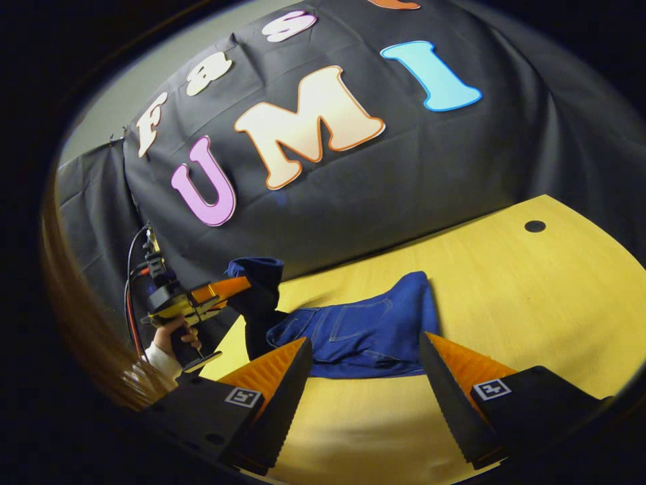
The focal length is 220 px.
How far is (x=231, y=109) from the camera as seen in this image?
0.522 metres

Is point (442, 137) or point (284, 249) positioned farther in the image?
point (284, 249)

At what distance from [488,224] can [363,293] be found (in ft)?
1.334

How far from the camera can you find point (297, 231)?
25.61 inches

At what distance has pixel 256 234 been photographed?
0.691 m

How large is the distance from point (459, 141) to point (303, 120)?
410mm

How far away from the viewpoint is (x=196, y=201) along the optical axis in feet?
2.265

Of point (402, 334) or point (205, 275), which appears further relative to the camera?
point (205, 275)

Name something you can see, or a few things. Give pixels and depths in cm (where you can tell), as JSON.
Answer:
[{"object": "jeans", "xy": [362, 330], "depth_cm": 34.8}, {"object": "tabletop", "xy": [536, 303], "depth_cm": 20.6}, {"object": "raised cuffs", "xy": [258, 283]}]

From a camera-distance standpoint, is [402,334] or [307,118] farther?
[307,118]

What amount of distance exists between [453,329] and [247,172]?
0.673m

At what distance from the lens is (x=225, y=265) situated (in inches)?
31.47

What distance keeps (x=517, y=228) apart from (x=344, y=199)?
0.472m

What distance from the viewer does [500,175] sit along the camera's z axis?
1.377 feet

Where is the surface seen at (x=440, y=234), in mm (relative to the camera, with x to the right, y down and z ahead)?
(338, -30, 563)

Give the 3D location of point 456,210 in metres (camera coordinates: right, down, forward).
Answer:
(0.360, -0.104, 0.506)

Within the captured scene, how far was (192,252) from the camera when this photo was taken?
2.673 feet

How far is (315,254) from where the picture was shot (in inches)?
26.81
